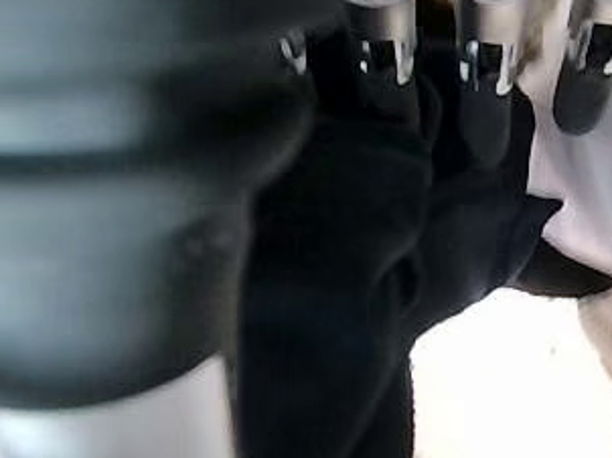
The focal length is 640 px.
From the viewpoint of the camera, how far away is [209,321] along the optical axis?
0.069m

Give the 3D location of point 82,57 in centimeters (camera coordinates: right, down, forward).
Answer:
(-1.6, -1.2, 5.1)

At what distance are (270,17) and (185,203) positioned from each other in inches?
0.69

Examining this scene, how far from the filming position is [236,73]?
0.188 ft

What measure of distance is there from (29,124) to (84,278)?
0.048 feet

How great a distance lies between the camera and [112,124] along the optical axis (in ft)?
0.179

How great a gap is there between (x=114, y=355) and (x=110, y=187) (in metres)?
0.019

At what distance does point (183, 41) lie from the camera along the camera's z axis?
0.052 m

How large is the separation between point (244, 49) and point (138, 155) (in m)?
0.012

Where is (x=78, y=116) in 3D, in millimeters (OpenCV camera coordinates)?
(-17, -8, 54)

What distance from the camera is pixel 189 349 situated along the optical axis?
6.9 centimetres

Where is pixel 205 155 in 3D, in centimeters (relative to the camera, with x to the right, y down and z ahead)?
(-0.8, -0.6, 5.8)

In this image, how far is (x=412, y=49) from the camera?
15.9 centimetres

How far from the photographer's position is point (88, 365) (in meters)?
0.066

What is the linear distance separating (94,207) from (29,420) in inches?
1.04

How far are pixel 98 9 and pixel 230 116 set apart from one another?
1.3cm

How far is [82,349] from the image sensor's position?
0.065 meters

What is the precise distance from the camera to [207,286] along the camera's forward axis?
0.220 feet
